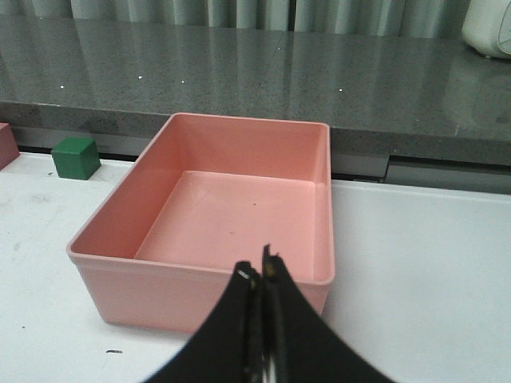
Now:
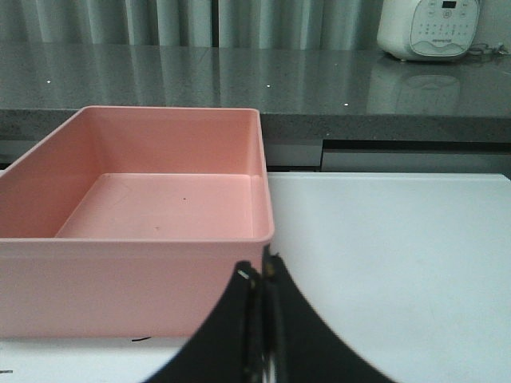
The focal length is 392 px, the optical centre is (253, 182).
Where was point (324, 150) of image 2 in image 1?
[390, 163]
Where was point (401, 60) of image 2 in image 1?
[485, 56]
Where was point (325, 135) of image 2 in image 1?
[392, 151]
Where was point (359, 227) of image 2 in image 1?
[415, 250]
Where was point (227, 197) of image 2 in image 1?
[293, 206]
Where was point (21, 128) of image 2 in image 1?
[120, 127]
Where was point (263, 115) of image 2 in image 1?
[332, 129]
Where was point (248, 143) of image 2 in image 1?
[316, 154]
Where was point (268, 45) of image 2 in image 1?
[344, 30]
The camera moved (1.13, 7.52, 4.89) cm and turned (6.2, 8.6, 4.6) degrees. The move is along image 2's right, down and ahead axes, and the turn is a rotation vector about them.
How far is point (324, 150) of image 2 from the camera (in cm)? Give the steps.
Match in image 1: (390, 163)
Lens distortion: small
Corrected for the turn = (390, 163) rotated by (-6.2, -8.6, -4.6) degrees = (327, 197)
Disparity in y = 197 - 150 = 47 px
Pixels from centre = 197 - 182 = 15 px
Depth = (focal length × move down - pixels from centre × move ahead) / disparity = (392 × 7.52 - 15 × 4.89) / 47 = (2947.84 - 73.35) / 47 = 2874.49 / 47 = 61.2 cm
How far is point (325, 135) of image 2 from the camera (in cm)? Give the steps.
Match in image 1: (392, 151)
Lens distortion: small
Corrected for the turn = (392, 151) rotated by (-6.2, -8.6, -4.6) degrees = (327, 186)
Disparity in y = 186 - 135 = 51 px
Pixels from centre = 186 - 182 = 4 px
Depth = (focal length × move down - pixels from centre × move ahead) / disparity = (392 × 7.52 - 4 × 4.89) / 51 = (2947.84 - 19.56) / 51 = 2928.28 / 51 = 57.4 cm
